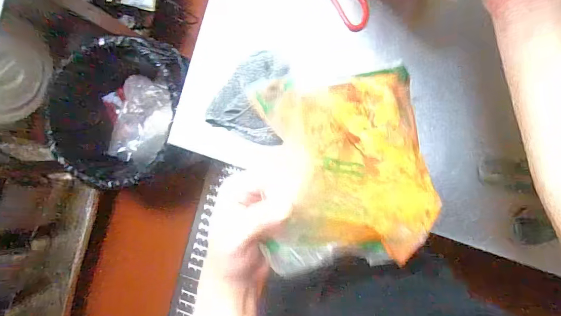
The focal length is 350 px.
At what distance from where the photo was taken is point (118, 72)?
1231 millimetres

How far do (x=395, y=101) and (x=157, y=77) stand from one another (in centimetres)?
108.8

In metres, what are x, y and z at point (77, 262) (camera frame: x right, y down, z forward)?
(-0.823, 0.424, 1.430)

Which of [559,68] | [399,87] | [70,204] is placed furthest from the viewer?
[70,204]

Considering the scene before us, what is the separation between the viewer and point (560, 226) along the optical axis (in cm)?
32.4

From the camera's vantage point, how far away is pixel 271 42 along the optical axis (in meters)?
0.64

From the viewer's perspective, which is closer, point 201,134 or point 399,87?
point 399,87

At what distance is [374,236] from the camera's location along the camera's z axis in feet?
1.10

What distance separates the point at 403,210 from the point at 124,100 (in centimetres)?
114.8

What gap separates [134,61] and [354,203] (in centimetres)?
114.3

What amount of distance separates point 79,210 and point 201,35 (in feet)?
3.56

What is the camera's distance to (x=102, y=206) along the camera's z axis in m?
1.46

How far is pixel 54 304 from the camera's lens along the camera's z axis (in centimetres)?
137.8

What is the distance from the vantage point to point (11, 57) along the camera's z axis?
1236 mm

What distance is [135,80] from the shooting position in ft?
4.16

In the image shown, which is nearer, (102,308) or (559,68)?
(559,68)

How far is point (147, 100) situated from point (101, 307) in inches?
36.44

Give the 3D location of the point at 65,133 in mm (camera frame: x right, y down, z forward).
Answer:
(-716, -82, 1170)

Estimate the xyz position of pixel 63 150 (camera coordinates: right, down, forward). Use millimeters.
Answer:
(-715, -26, 1157)

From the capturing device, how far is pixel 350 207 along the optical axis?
32.2 cm

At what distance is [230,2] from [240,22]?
0.124ft

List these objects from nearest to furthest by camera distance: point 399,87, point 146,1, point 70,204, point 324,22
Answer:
1. point 399,87
2. point 324,22
3. point 146,1
4. point 70,204

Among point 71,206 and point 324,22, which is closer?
point 324,22
